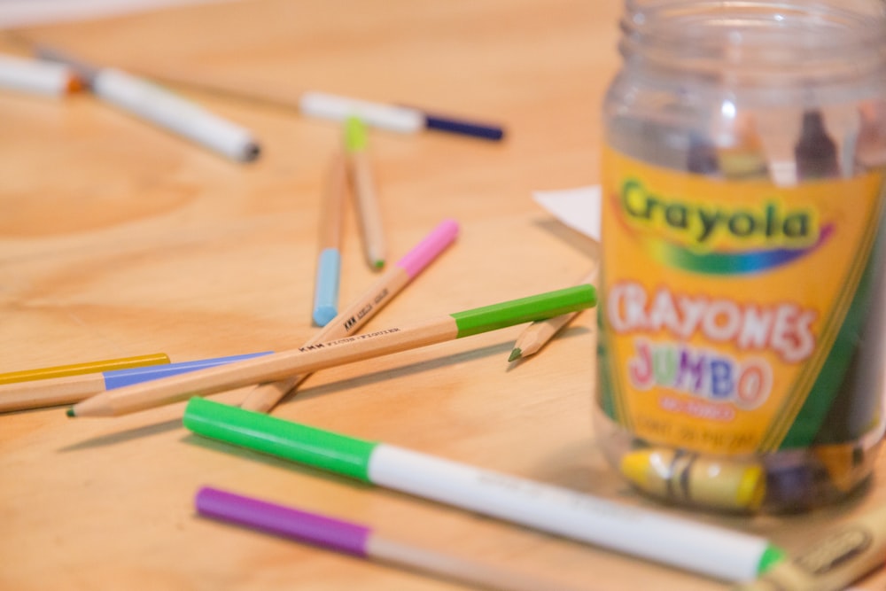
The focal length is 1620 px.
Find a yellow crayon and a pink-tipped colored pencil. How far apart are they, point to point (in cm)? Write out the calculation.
Yellow crayon: pixel (696, 478), depth ≈ 41.3 cm
Pink-tipped colored pencil: pixel (361, 308), depth ≈ 52.0 cm
Gap in the image plane ≈ 10.1 cm
Depth gap = 52.0 − 41.3 = 10.7 cm
Distance = √(gap in the image plane² + depth gap²) = √(10.1² + 10.7²) = 14.7 cm
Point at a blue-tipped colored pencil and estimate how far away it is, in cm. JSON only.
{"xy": [330, 245], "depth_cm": 58.0}
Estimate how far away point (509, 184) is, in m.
0.651
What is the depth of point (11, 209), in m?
0.643
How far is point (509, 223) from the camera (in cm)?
60.9
